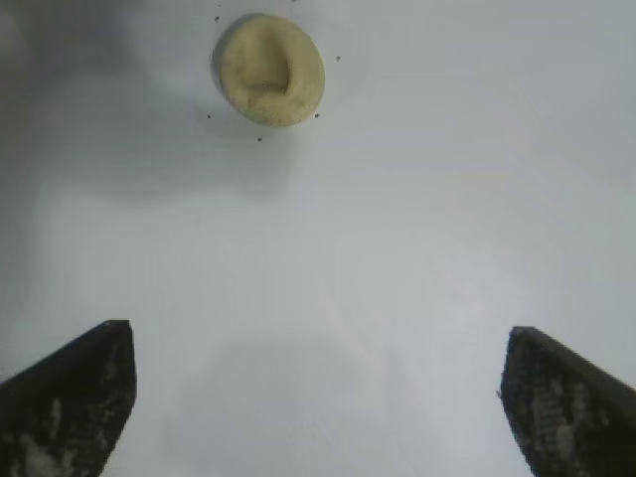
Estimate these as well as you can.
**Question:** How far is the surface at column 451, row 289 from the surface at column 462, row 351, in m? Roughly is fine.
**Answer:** 0.04 m.

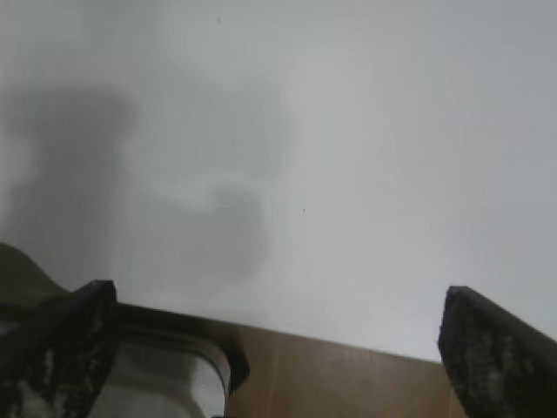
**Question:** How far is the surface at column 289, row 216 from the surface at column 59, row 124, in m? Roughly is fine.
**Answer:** 0.22 m.

